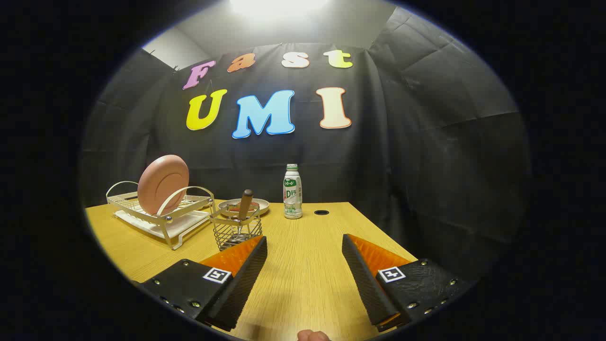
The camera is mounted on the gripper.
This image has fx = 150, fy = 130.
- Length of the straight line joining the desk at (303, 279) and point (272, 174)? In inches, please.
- Around 24.6 inches, point to point.
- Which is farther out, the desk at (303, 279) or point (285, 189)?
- Probably point (285, 189).
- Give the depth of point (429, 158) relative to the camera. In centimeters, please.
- Around 46.7 centimeters.
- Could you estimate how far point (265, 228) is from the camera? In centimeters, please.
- Approximately 40.1 centimeters.
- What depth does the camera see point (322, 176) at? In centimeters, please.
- Depth: 74.7 centimeters.
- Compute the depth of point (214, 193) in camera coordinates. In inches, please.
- It's roughly 29.6 inches from the lens.
